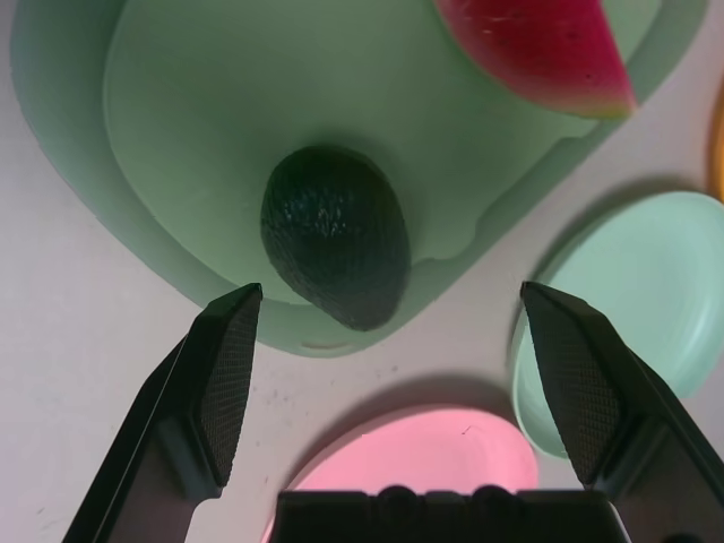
Distance from camera: which is greater, the spot at (263,376) or the spot at (523,48)?
spot at (263,376)
camera to the spot at (83,110) distance pls
[cm] Digits only.
17.4
Give the 3D distance separating the spot at (523,48) and the spot at (43,437). [cm] Digits only.
28.0
Quick check: how far is the spot at (263,376) from the spot at (83,110), in cm? Digits only.
14.7
Which one is less deep in the scene, the spot at (500,410) or the spot at (303,203)?
spot at (303,203)
